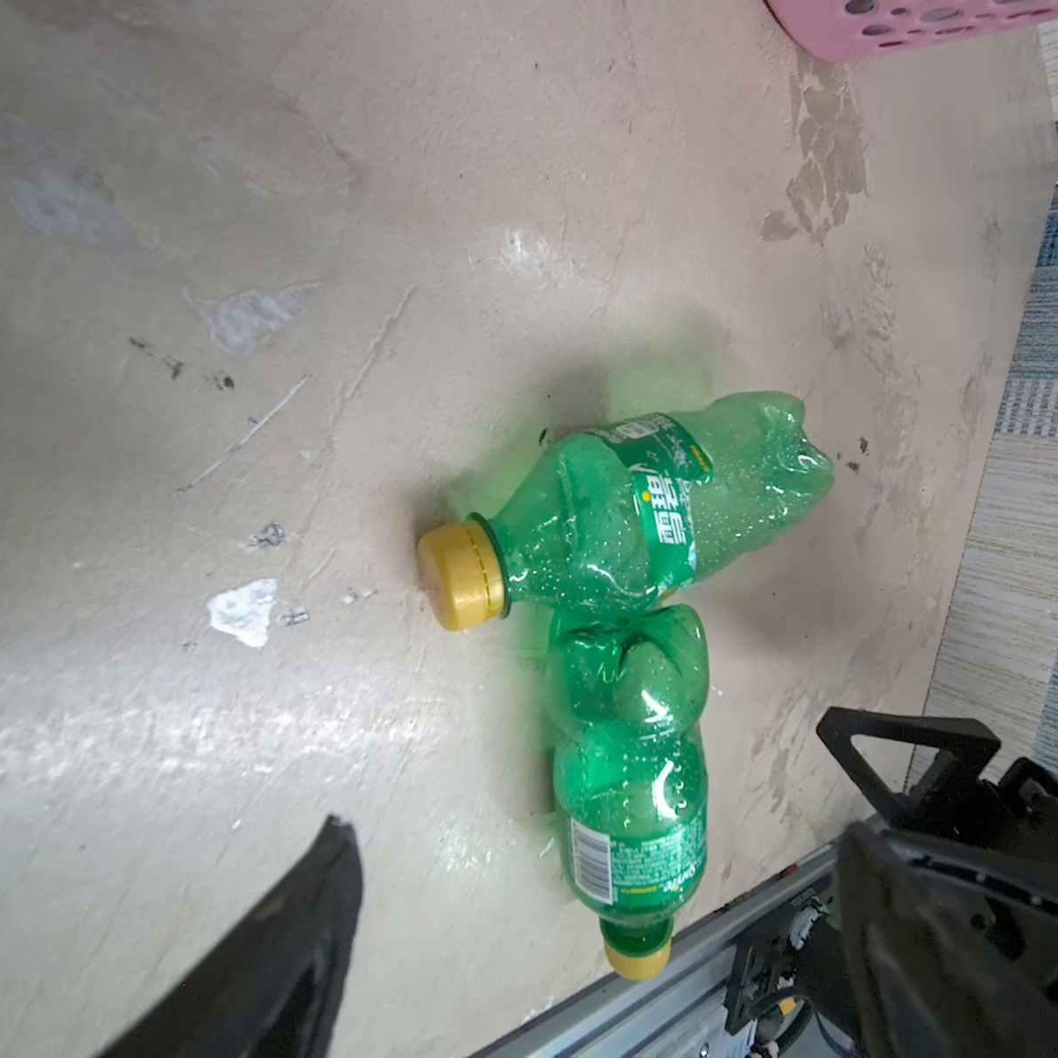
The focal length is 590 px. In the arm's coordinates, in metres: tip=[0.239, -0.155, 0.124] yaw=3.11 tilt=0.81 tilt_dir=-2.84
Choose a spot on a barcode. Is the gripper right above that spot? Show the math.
Barcode: pixel (592, 846)
Where the gripper would land: (317, 636)
Offset right in the picture ≈ 0.074 m
Offset up in the picture ≈ -0.089 m
Picture right, in the arm's axes = (cos(yaw), sin(yaw)) = (cos(3.11), sin(3.11)) = (-1.000, 0.032)
Picture up, in the arm's axes = (-sin(yaw), cos(yaw)) = (-0.032, -1.000)
Move = offset right × picture right + offset up × picture up = 0.074 × (-1.000, 0.032) + (-0.089) × (-0.032, -1.000) = (-0.071, 0.091) m
New position = tip + move = (0.239, -0.155) + (-0.071, 0.091) = (0.168, -0.064) m
Distance to move = √((-0.071)² + 0.091²) = 0.115 m
Lined up (within 0.02 m)? 0.115 ≥ 0.02, so no
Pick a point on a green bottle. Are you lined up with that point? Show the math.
Green bottle: pixel (651, 497)
Where the gripper would land: (317, 636)
Offset right in the picture ≈ 0.085 m
Offset up in the picture ≈ 0.034 m
Picture right, in the arm's axes = (cos(yaw), sin(yaw)) = (cos(3.11), sin(3.11)) = (-1.000, 0.032)
Picture up, in the arm's axes = (-sin(yaw), cos(yaw)) = (-0.032, -1.000)
Move = offset right × picture right + offset up × picture up = 0.085 × (-1.000, 0.032) + 0.034 × (-0.032, -1.000) = (-0.086, -0.031) m
New position = tip + move = (0.239, -0.155) + (-0.086, -0.031) = (0.153, -0.186) m
Distance to move = √((-0.086)² + (-0.031)²) = 0.091 m
Lined up (within 0.02 m)? 0.091 ≥ 0.02, so no
